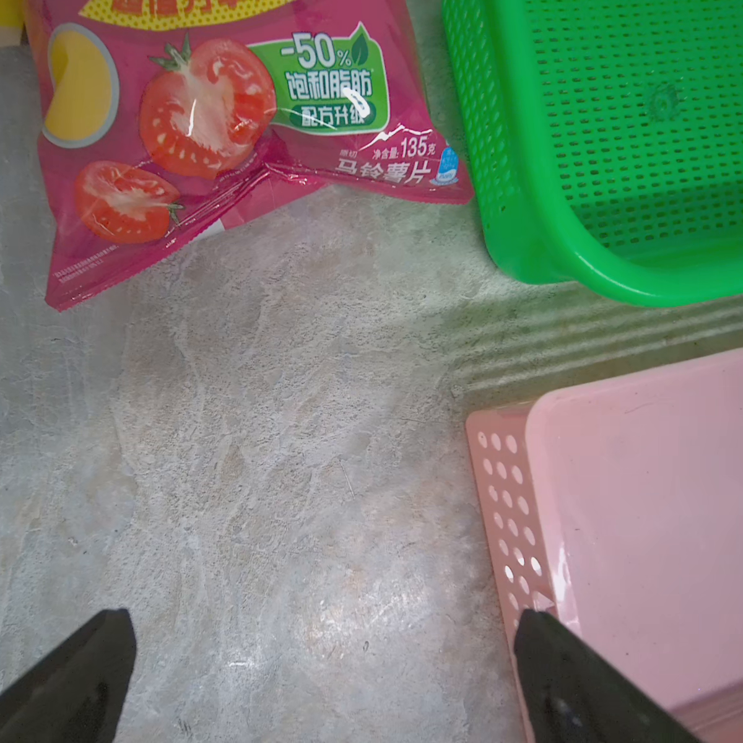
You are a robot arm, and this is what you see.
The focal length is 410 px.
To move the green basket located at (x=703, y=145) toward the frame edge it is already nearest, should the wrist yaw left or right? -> left
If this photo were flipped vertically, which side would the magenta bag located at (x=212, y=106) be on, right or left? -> left
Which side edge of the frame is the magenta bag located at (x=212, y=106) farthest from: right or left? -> right
